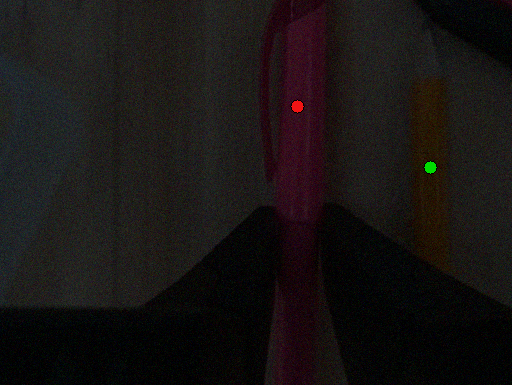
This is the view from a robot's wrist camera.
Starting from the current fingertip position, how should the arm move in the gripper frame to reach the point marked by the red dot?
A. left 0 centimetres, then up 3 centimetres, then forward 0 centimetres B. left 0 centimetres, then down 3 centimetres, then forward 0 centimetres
A. left 0 centimetres, then up 3 centimetres, then forward 0 centimetres
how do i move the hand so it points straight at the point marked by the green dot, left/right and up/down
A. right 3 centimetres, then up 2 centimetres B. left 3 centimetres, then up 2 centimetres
A. right 3 centimetres, then up 2 centimetres
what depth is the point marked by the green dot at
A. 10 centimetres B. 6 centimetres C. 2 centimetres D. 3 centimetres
A. 10 centimetres
